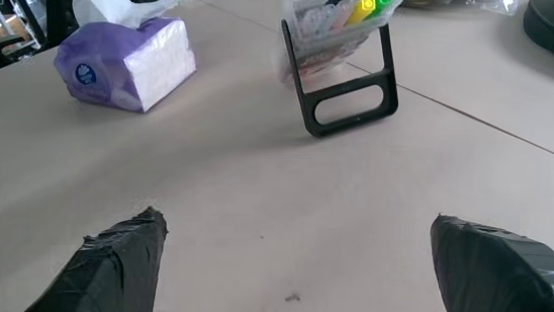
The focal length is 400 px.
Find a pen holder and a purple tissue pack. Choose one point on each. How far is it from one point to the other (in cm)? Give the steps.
Pen holder: pixel (383, 79), depth ≈ 28.5 cm
Purple tissue pack: pixel (113, 65), depth ≈ 36.3 cm
Offset in the image plane ≈ 22.5 cm
Depth offset = 36.3 - 28.5 = 7.8 cm
Straight-line distance = √(offset in the image plane² + depth offset²) = √(22.5² + 7.8²) = 23.8 cm
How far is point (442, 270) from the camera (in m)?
0.095
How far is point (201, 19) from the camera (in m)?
0.538
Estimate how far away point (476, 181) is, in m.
0.242
